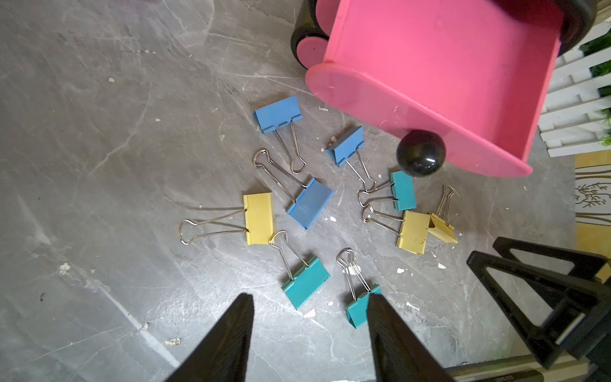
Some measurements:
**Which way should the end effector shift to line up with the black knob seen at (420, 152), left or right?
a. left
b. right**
b

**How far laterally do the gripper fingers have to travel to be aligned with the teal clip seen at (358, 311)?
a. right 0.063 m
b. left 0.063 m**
a

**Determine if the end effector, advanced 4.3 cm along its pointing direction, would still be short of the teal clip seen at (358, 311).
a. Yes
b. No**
a

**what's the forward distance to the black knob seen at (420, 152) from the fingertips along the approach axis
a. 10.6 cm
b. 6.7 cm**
b

